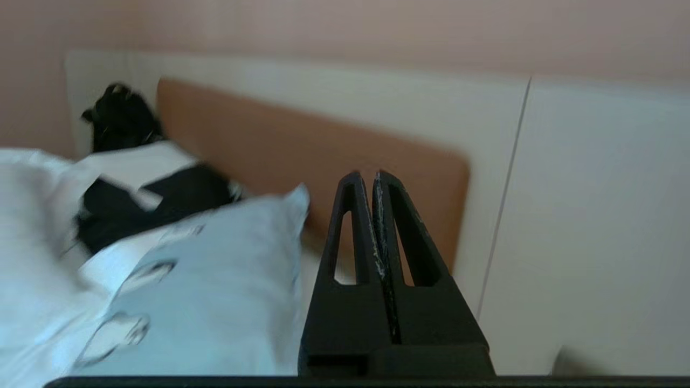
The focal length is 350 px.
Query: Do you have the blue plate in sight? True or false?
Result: False.
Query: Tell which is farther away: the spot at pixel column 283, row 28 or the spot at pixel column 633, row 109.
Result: The spot at pixel column 283, row 28.
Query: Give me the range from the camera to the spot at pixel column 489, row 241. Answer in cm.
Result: 57.5 centimeters.
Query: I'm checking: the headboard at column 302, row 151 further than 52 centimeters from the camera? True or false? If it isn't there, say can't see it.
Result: True.
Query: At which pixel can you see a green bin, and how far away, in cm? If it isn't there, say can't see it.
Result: can't see it
